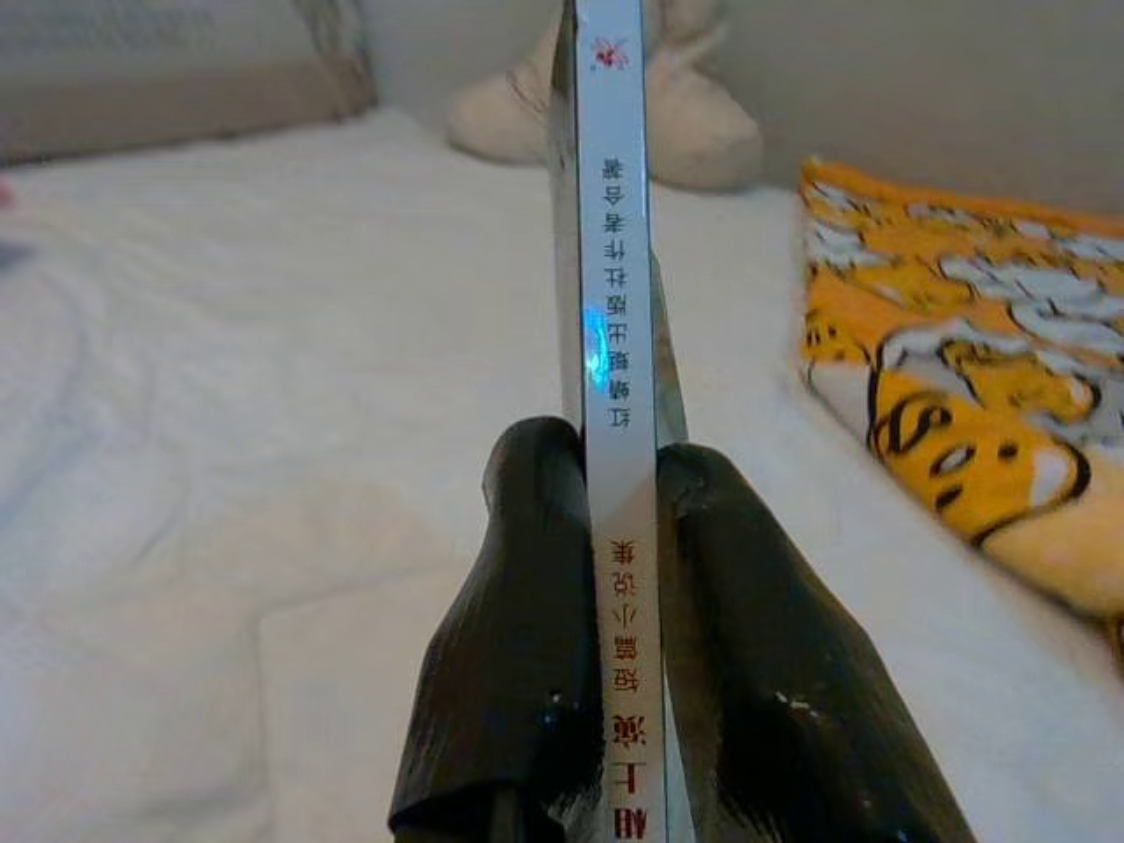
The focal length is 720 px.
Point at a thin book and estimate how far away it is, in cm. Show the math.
Location: (613, 266)
Edges: (575, 423), (656, 419)
Span in pixels = √((656 − 575)² + (423 − 419)²) = 81 px
Real span ≈ 1.0 cm
Depth = focal length × real span / span in pixels = 720 × 1.0 / 81 = 8.9 cm
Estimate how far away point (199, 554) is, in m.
0.301
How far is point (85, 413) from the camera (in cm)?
38.2
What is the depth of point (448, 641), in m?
0.066
